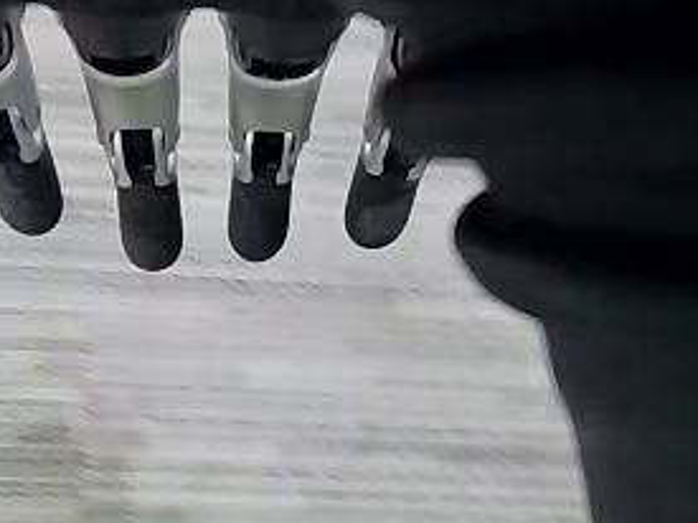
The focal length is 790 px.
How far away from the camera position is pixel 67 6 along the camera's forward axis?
0.09 meters

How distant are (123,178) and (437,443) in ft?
1.86

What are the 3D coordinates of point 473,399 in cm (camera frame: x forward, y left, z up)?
(71.7, -10.6, -12.2)

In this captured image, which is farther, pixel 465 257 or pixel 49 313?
pixel 49 313

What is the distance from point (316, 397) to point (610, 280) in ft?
2.03

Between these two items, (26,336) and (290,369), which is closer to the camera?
(26,336)

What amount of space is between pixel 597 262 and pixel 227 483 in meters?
0.59

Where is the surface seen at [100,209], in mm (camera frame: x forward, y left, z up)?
(678, 217, 47)

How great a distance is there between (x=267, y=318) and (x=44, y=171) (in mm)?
535

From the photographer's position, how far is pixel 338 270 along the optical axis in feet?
2.39

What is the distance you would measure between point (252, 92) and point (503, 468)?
618 mm

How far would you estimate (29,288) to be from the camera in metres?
0.63

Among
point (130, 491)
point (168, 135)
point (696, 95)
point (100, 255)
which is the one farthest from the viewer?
point (100, 255)

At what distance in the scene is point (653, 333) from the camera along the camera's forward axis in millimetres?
66

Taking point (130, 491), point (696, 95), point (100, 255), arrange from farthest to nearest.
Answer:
1. point (100, 255)
2. point (130, 491)
3. point (696, 95)

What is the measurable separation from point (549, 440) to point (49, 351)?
0.44 meters

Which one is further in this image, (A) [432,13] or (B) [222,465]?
(B) [222,465]

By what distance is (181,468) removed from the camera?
61.2 cm

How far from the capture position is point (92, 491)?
0.58 m

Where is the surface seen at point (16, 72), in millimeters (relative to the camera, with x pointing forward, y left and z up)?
(122, 52, 30)

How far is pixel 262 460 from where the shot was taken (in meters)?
0.64

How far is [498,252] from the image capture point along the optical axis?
0.07 meters

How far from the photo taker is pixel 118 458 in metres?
0.60
